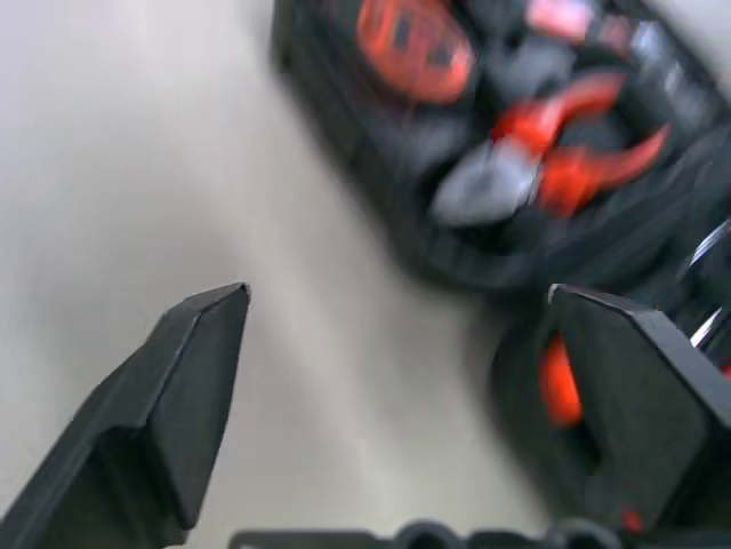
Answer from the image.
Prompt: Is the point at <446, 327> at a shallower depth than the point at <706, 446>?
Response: No

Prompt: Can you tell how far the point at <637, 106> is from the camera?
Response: ~19.4 cm

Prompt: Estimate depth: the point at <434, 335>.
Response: ~15.8 cm

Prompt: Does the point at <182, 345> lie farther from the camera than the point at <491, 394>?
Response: No

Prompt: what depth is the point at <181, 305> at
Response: ~8.1 cm

